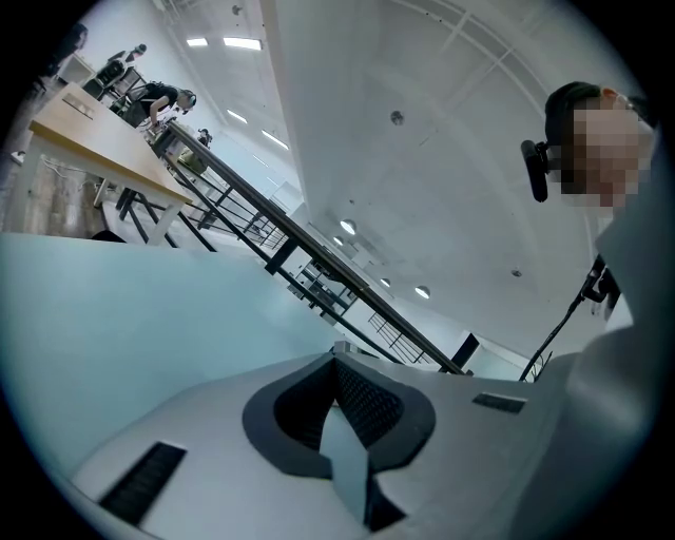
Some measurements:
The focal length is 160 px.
1. how far away is the point at <204, 297> from the camera in this shot
Answer in m.
approximately 0.25 m
2. How far into the scene is the point at <313, 287>, counting from the camera in m?
approximately 7.44 m
3. Report the depth value at the point at <248, 325>. Answer in m.
approximately 0.30 m
